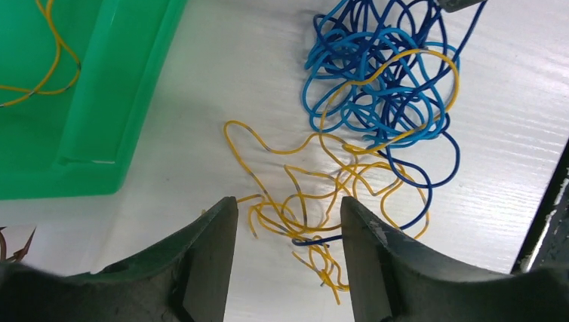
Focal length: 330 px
<question>At what distance from the camera does pixel [312, 169] appear (millimetres)? A rough figure will do.</question>
<answer>183 mm.</answer>
<question>Tell me the distance between the camera and pixel [541, 239]. Give it in millimetres. A rough figure will do.</question>
<answer>209 mm.</answer>
<question>Pixel [255, 182] or pixel [80, 282]: which one is farther away from the camera?</question>
<answer>Pixel [255, 182].</answer>
<question>Find the depth of pixel [215, 78]. Give it in millimetres. A rough figure will do.</question>
<answer>166 mm.</answer>
<question>need distance pixel [312, 169] to pixel [80, 282]
Give it in millimetres. A rough figure will do.</question>
<answer>149 mm.</answer>
<question>Now find how far pixel [215, 78] is from pixel [541, 239]. Give it in millimetres. A rough figure will do.</question>
<answer>230 mm.</answer>
